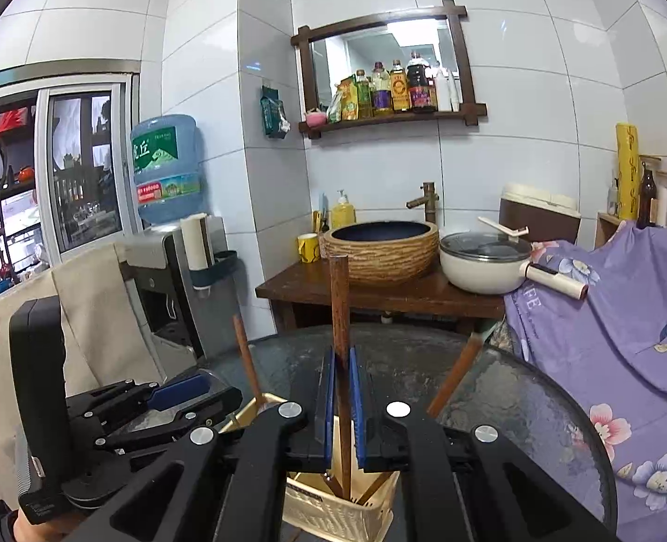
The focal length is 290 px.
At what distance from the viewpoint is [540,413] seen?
313mm

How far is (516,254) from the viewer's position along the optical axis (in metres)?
0.642

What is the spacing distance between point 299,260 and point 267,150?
48.0 cm

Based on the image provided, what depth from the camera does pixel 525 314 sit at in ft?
2.020

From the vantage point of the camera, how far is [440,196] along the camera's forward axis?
1.059 metres

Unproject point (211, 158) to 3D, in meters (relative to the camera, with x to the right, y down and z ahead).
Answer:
(-0.458, -0.425, 0.952)

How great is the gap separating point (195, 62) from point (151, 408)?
1244 mm

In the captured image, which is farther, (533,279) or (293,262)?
(293,262)

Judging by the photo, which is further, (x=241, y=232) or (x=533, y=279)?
(x=241, y=232)

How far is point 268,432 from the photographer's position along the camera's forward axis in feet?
0.220

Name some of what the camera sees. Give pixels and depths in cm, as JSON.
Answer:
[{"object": "basket", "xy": [340, 513], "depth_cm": 15.1}, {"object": "upright wooden handle", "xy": [339, 304], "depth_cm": 11.5}]

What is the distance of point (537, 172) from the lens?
85.6 cm

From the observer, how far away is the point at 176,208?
882mm

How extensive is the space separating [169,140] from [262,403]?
924 millimetres

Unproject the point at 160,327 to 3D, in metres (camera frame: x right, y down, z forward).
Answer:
(-0.722, 0.231, 1.024)

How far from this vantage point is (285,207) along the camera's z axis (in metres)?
1.127

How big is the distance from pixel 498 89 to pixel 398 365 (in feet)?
3.488

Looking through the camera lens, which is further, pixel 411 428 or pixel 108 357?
pixel 108 357
